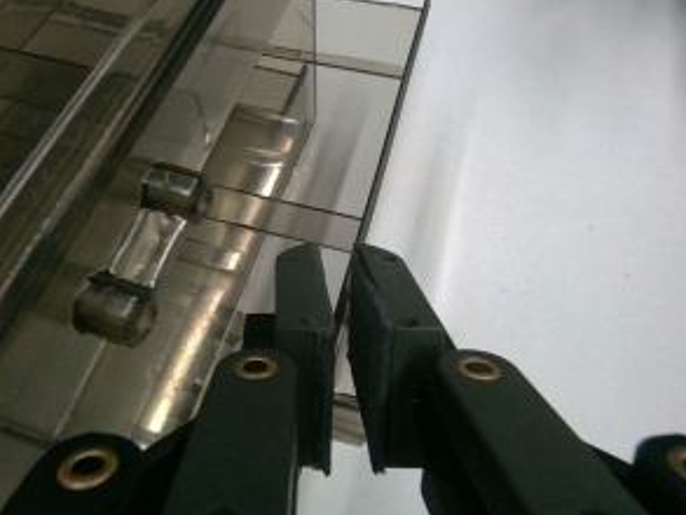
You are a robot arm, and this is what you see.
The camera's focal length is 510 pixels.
Input: Between point (328, 71) and point (504, 230), which is nearer the lens?
Output: point (504, 230)
Input: what depth is point (647, 413) at
Output: 6.8 in
Input: Pick the nearer of point (335, 502) and point (413, 76).
Output: point (335, 502)
Input: Measure how far point (328, 71) and point (504, 230) are from each other.
Output: 4.3 in
